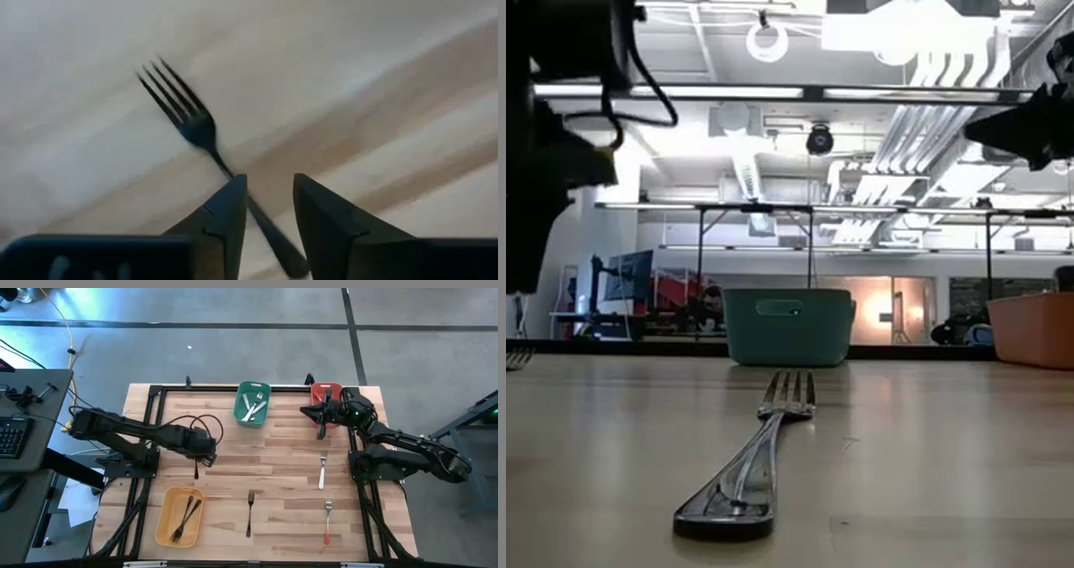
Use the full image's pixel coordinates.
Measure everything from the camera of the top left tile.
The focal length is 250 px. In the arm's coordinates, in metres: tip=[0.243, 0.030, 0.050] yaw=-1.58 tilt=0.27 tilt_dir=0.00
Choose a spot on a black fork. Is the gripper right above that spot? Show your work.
Black fork: at (191, 124)
Going straight down, the gripper lands at: (266, 163)
Offset right in the picture ≈ -0.050 m
Offset up in the picture ≈ 0.027 m
Picture right, in the arm's axes = (cos(yaw), sin(yaw)) = (cos(-1.58), sin(-1.58)) = (-0.009, -1.000)
Picture up, in the arm's axes = (-sin(yaw), cos(yaw)) = (1.000, -0.009)
Move = offset right * picture right + offset up * picture up = -0.050 * (-0.009, -1.000) + 0.027 * (1.000, -0.009) = (0.027, 0.050) m
New position = tip + move = (0.243, 0.030) + (0.027, 0.050) = (0.270, 0.080) m
Distance to move = sqrt(0.027^2 + 0.050^2) = 0.057 m
Lined up (within 0.02 m)? 0.057 >= 0.02, so no
